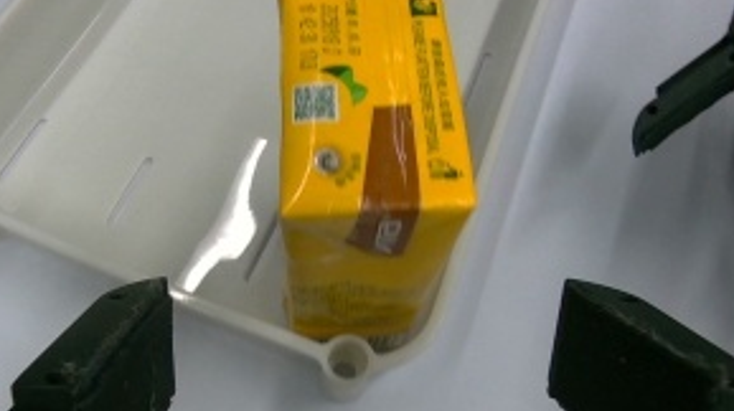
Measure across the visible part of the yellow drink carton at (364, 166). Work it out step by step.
Actual size ≈ 4.0 cm
Endpoints: (280, 166), (471, 166)
Apparent size = 471 − 280 = 191 px
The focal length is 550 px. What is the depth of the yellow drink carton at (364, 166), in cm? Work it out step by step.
Distance from the camera = focal length × actual size ÷ apparent size = 550 × 4.0 ÷ 191 = 11.5 cm
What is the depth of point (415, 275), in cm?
14.1
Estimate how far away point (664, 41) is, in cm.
26.8
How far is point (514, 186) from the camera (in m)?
0.239
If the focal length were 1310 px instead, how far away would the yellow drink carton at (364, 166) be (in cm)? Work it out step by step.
Distance from the camera = focal length × actual size ÷ apparent size = 1310 × 4.0 ÷ 191 = 27.4 cm
